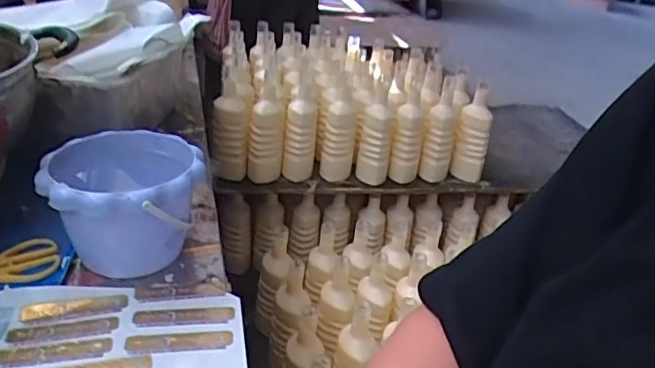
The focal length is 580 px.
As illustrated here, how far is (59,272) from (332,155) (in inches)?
34.74

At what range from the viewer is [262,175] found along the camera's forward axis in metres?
1.362

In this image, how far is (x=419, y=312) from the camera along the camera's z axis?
0.365 m

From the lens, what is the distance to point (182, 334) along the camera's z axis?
1.722 ft

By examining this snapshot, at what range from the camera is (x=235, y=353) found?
1.653 ft

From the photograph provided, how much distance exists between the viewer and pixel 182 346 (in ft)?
1.684

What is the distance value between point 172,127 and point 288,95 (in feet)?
1.908

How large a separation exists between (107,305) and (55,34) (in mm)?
315

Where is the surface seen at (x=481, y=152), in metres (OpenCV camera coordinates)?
(0.378, -0.078, 1.415)

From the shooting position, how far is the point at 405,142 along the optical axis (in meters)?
1.410

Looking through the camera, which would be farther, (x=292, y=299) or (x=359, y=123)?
(x=359, y=123)

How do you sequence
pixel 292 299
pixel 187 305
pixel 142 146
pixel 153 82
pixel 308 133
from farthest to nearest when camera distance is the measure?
pixel 308 133 → pixel 292 299 → pixel 153 82 → pixel 142 146 → pixel 187 305

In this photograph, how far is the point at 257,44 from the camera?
159.6cm

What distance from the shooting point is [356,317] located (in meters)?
1.029

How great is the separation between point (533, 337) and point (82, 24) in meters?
0.743

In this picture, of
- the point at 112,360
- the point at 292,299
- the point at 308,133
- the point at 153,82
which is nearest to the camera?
the point at 112,360

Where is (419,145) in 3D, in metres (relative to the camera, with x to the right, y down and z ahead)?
(0.230, -0.096, 1.440)

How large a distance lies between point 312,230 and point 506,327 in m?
1.220

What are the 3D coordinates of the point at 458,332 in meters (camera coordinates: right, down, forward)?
(0.073, 0.083, 0.321)

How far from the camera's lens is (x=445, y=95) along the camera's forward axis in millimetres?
1381

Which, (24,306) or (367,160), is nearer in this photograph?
(24,306)

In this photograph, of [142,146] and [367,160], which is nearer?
[142,146]

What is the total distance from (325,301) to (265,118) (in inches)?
16.40
